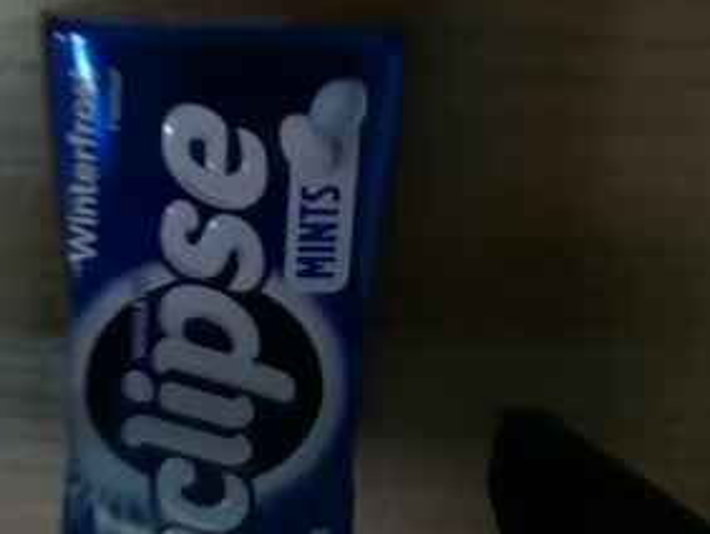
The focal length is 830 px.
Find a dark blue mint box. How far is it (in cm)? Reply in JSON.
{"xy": [222, 122], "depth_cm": 8.1}
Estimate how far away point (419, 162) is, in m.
0.108
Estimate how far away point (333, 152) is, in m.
0.082
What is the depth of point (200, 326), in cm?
8.7
